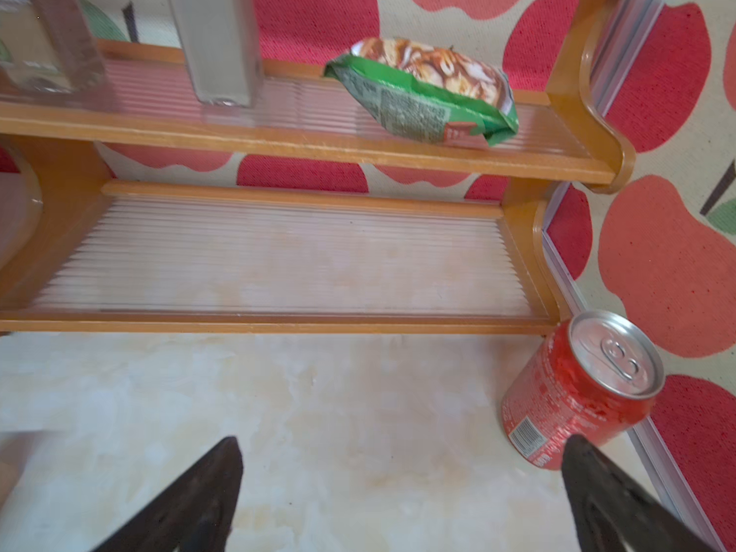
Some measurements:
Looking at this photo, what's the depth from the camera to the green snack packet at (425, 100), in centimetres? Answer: 19.6 cm.
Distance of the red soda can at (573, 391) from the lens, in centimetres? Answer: 18.7 cm.
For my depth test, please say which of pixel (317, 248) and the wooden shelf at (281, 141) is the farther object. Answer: Pixel (317, 248).
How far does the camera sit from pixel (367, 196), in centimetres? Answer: 47.3 cm.
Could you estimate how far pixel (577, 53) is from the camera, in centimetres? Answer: 29.2 cm.
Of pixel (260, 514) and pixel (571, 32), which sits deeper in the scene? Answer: Pixel (571, 32).
